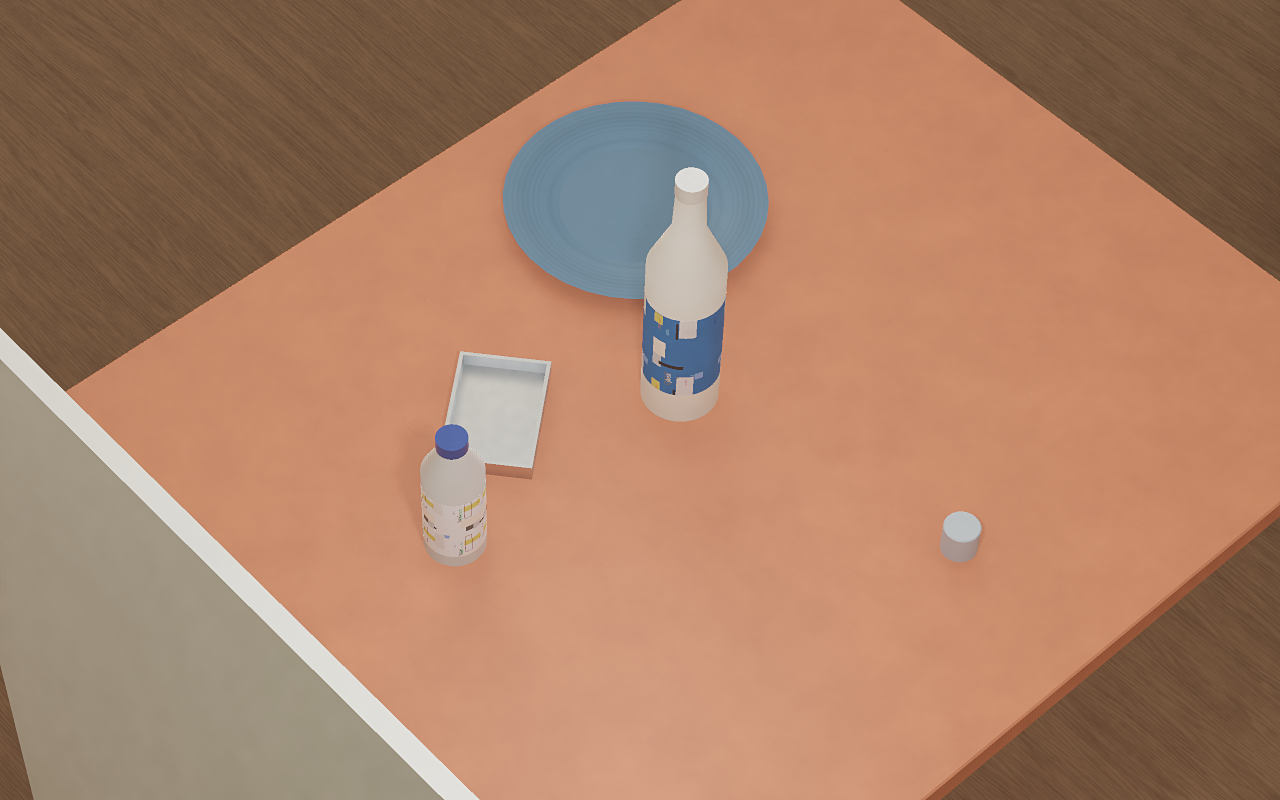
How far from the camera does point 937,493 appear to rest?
2885mm

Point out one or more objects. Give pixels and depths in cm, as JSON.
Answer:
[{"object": "bottle", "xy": [453, 499], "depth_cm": 273.7}, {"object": "tray", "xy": [501, 409], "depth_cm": 293.0}]

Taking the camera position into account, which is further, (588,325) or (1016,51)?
(1016,51)

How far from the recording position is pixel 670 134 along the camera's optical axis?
3.15 meters

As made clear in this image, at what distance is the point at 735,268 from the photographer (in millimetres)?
3053

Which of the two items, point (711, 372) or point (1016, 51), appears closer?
point (711, 372)

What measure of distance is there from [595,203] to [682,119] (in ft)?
0.47

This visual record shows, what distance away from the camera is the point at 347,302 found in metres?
3.01

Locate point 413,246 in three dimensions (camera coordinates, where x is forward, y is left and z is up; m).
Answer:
(3.059, 0.227, 0.154)

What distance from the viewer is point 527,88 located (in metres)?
4.37

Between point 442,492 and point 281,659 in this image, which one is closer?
point 281,659

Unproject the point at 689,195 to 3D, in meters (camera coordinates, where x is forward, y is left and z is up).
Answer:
(2.712, -0.044, 0.182)

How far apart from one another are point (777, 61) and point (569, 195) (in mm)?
295

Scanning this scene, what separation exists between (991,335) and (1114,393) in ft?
0.44

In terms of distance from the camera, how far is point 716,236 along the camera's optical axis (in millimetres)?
3067

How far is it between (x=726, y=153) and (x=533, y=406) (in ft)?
1.24

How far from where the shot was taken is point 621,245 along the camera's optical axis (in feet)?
10.05

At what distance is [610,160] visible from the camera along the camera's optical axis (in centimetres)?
313.4
